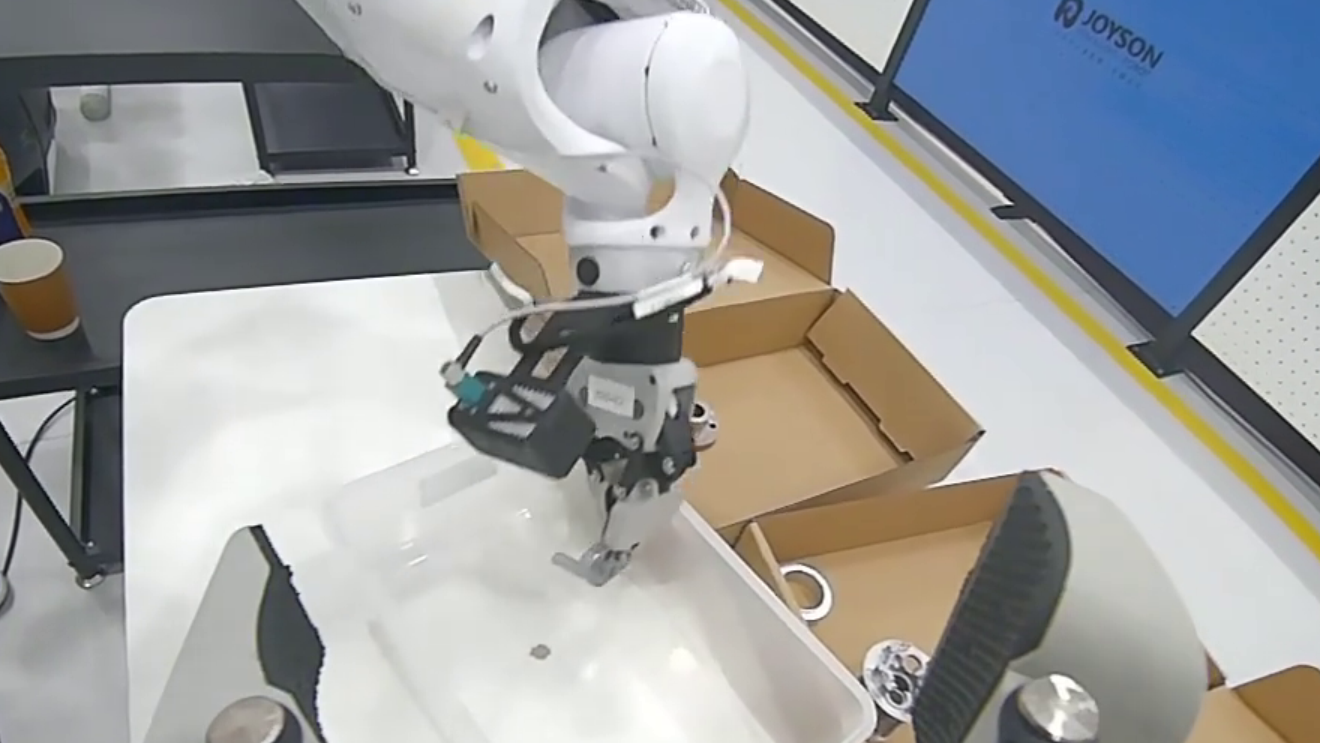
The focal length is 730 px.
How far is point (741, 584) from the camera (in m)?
0.45
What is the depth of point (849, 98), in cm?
250.3
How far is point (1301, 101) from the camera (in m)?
1.47
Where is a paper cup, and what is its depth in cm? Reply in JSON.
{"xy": [27, 267], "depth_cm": 73.3}
